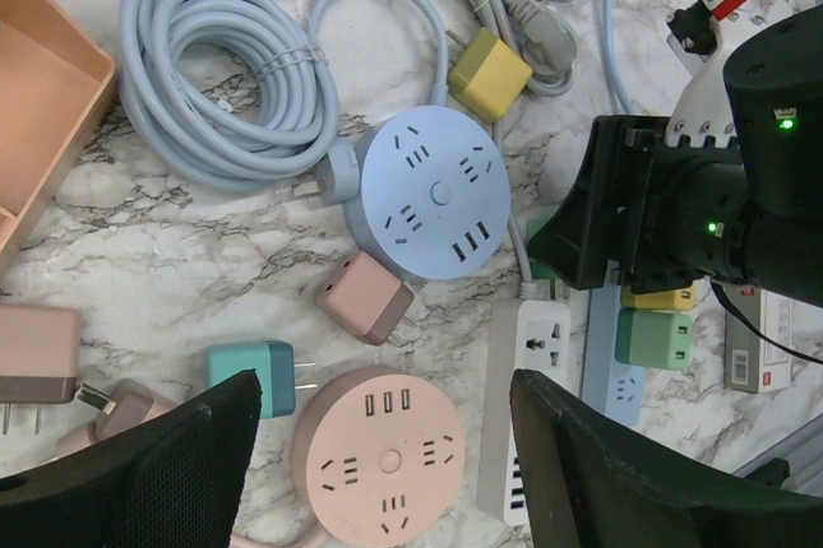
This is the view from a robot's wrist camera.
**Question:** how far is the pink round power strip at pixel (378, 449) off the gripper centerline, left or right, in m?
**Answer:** left 0.013 metres

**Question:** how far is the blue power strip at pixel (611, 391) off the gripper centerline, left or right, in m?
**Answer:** right 0.163 metres

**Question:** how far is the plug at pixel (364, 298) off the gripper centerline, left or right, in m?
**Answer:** left 0.020 metres

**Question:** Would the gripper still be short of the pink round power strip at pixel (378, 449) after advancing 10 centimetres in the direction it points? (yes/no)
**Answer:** no

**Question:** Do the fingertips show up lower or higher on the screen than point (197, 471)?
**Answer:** higher

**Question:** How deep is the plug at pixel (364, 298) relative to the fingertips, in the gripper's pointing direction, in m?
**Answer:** 0.134 metres

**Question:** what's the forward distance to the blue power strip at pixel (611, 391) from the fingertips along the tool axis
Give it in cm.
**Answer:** 14.4 centimetres

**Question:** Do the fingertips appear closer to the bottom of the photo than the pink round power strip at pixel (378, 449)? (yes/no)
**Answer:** no

